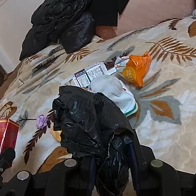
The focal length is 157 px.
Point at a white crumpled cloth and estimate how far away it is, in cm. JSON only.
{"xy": [114, 92], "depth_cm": 23.9}
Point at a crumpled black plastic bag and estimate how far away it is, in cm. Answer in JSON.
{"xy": [88, 123], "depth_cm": 10.3}
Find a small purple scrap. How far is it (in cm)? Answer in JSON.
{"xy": [42, 120], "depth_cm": 32.2}
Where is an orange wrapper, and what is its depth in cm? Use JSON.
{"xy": [137, 68], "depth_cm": 28.8}
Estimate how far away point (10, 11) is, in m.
0.824
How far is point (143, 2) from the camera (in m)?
0.556
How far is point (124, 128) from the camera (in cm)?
10.5
